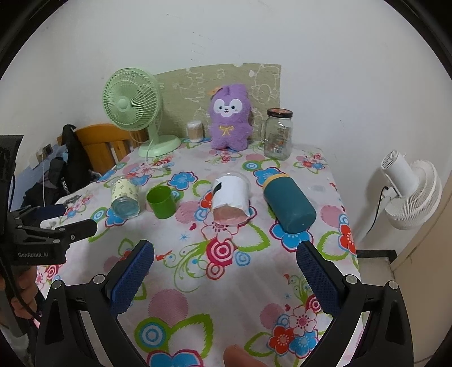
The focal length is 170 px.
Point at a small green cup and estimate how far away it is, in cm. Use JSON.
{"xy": [160, 194], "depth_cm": 34.5}
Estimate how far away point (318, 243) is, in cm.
26.1
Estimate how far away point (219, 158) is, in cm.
51.7
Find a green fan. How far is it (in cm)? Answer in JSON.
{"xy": [132, 98], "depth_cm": 40.1}
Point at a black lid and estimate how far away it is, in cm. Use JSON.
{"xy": [273, 112], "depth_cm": 41.5}
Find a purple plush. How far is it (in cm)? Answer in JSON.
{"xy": [229, 108], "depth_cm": 49.6}
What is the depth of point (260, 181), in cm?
41.0
